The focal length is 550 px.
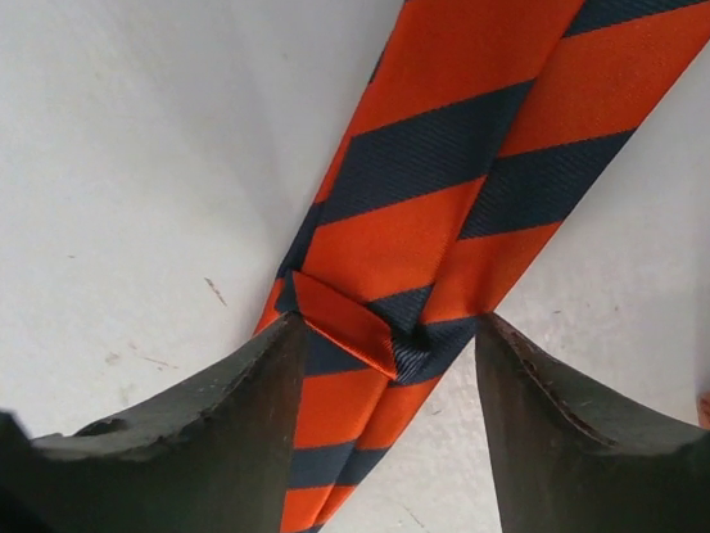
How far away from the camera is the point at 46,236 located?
0.171 meters

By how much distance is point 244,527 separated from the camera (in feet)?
0.310

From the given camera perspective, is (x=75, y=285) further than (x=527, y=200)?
Yes

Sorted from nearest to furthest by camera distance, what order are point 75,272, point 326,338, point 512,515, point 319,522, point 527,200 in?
point 512,515 → point 527,200 → point 326,338 → point 75,272 → point 319,522

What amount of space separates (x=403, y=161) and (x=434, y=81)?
2.0 cm

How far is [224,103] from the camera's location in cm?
14.1

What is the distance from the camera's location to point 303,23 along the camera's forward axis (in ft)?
0.421

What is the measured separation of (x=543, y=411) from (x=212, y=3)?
4.49 inches

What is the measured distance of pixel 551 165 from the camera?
12.7 cm

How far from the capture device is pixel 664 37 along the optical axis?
0.366 ft

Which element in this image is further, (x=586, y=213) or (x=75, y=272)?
(x=75, y=272)

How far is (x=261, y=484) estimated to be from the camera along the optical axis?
0.105 meters

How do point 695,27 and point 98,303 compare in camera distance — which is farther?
point 98,303

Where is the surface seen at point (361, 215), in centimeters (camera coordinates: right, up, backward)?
(0.2, 1.3, -14.0)

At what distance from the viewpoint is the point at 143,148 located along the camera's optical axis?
0.151 m

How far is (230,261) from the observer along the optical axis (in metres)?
0.164

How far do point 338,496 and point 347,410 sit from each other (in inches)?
1.78

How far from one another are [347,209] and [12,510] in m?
0.105

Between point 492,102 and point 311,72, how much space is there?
0.044 m

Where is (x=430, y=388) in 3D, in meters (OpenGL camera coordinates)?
(0.023, -0.036, -0.164)

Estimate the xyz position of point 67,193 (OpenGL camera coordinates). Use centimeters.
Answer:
(-8.2, 2.1, -16.2)

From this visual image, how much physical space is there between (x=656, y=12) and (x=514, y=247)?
6.0 centimetres

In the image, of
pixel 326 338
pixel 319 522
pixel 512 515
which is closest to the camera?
pixel 512 515
